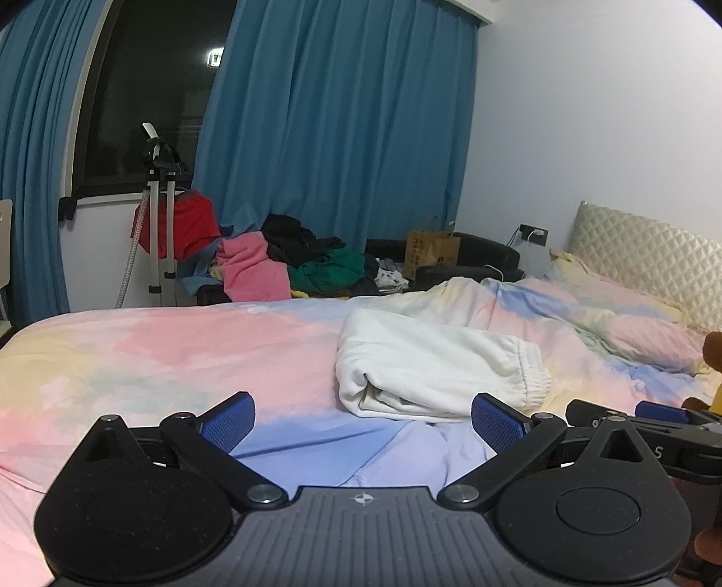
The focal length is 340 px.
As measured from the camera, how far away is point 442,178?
2.05 m

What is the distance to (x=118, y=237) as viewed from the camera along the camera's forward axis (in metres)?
1.39

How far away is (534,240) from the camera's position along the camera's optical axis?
1596 mm

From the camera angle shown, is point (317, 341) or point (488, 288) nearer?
point (317, 341)

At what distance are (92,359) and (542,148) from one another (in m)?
1.98

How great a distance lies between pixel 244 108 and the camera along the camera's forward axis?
1395 millimetres

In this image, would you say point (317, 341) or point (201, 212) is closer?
point (317, 341)

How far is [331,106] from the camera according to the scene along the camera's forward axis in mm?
1622

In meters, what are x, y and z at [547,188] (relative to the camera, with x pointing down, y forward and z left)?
(-0.645, 1.484, -0.943)

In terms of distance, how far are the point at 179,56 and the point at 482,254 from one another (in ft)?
6.87

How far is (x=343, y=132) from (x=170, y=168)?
1.01 meters

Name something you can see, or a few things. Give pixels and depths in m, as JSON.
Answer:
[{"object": "curtains", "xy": [334, 136], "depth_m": 1.702}, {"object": "headboard", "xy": [650, 262], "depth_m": 0.945}, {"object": "red garment", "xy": [194, 224], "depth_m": 1.270}]

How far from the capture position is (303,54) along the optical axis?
141.6cm

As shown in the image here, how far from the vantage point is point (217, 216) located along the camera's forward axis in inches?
61.03

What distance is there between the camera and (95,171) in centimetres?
128.1

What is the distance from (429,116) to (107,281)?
2.16m

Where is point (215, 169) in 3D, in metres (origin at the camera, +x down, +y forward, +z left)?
(-0.725, 1.465, 0.760)

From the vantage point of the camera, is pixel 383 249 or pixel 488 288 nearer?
pixel 488 288
